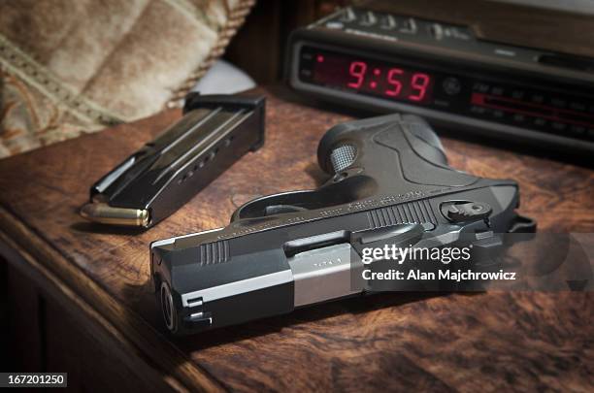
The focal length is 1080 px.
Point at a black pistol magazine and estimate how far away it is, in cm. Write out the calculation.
Location: (178, 161)
Edges: (94, 221), (263, 99)
Size in the image = sqrt((263 - 94)**2 + (221 - 99)**2) = 208 px
Physical size ~ 10.6 cm
Distance = focal length * physical size / size in the image = 1080 * 10.6 / 208 = 55.0 cm
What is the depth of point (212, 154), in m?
0.559
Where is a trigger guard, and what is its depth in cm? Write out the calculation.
Location: (271, 206)
Edges: (231, 215), (313, 191)
Size in the image = sqrt((313 - 231)**2 + (215 - 191)**2) = 85 px
Physical size ~ 4.0 cm
Distance = focal length * physical size / size in the image = 1080 * 4.0 / 85 = 50.8 cm
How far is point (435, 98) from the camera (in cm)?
61.8
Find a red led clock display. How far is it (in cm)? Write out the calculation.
Location: (373, 78)
Edges: (313, 67), (431, 89)
Size in the image = sqrt((431 - 313)**2 + (89 - 67)**2) = 120 px
Physical size ~ 7.0 cm
Distance = focal length * physical size / size in the image = 1080 * 7.0 / 120 = 63.0 cm
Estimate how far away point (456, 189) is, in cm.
49.6
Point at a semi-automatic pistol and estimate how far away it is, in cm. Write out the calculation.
Location: (331, 228)
Edges: (159, 295), (514, 181)
Size in the image = sqrt((514 - 159)**2 + (295 - 181)**2) = 373 px
Physical size ~ 16.3 cm
Distance = focal length * physical size / size in the image = 1080 * 16.3 / 373 = 47.2 cm
